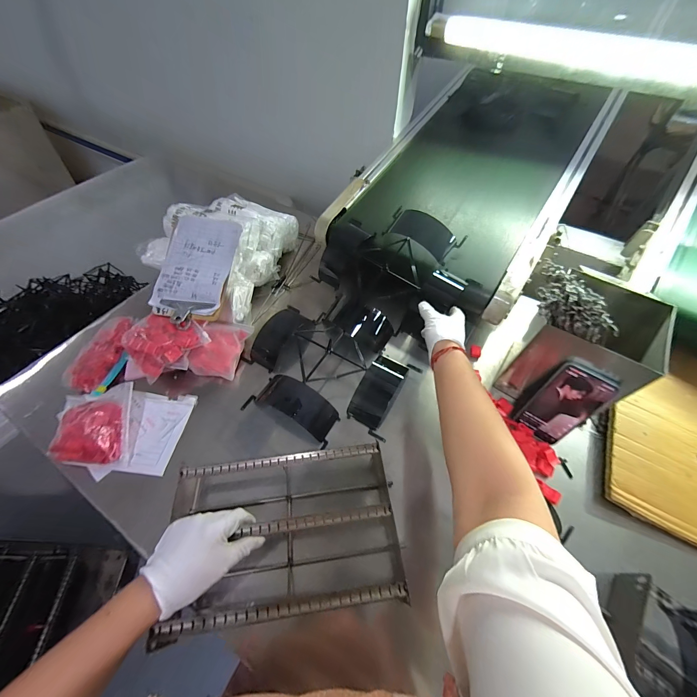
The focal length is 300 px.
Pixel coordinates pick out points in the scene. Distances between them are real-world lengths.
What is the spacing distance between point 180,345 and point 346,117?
5.451 ft

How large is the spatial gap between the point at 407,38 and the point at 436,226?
1.452 ft

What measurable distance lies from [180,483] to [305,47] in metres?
1.887

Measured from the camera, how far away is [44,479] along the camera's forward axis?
2.466 ft

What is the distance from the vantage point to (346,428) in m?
0.547

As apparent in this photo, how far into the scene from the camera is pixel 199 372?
0.580m

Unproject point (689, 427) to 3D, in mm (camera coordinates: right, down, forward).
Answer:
(619, 144, 536)

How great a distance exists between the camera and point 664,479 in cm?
48.3

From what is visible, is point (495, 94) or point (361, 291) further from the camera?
point (495, 94)

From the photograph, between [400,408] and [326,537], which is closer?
[326,537]

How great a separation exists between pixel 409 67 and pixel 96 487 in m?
1.110

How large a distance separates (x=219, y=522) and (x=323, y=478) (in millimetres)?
187

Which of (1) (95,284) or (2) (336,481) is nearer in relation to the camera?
(2) (336,481)

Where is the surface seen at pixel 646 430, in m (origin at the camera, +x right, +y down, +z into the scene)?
(0.528, 0.146, 0.524)

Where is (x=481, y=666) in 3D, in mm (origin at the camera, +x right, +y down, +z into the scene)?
(86, 205, 190)

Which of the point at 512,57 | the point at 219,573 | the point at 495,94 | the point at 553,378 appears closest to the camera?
the point at 219,573

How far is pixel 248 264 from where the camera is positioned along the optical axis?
0.673 metres

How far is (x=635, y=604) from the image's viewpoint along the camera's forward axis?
0.371 meters

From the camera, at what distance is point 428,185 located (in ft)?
2.471

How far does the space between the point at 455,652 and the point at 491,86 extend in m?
1.213

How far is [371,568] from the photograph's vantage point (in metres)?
0.482

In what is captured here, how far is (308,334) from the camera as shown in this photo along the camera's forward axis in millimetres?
690

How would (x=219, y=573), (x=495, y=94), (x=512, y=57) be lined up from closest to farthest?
1. (x=219, y=573)
2. (x=512, y=57)
3. (x=495, y=94)
